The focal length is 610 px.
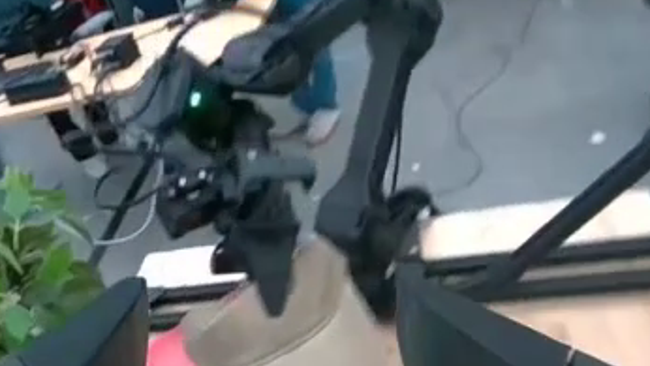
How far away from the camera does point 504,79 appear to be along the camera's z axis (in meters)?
3.383

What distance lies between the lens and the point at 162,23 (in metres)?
2.721

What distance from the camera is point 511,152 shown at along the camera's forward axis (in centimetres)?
281.6

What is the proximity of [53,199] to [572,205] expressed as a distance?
0.552 metres

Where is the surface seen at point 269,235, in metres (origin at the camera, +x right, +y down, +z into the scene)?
(-0.047, 0.043, 0.502)

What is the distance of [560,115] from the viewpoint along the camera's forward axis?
9.784 ft

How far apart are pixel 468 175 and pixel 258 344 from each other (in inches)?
91.93

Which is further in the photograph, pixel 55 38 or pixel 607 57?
pixel 607 57

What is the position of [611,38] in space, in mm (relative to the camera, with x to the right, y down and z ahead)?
(1470, -754, 3492)

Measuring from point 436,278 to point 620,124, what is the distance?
228.1cm

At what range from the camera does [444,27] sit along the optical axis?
4206 mm

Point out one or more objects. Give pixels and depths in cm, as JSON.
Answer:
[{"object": "table", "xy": [40, 102], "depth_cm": 224.9}, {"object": "held hat", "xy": [292, 351], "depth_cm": 51.5}]

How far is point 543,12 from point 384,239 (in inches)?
142.55

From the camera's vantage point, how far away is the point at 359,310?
1.813ft

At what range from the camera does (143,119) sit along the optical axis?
51.4 centimetres

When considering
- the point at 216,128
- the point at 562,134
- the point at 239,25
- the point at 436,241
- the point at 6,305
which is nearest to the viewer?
the point at 6,305

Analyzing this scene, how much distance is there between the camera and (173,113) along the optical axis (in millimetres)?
492
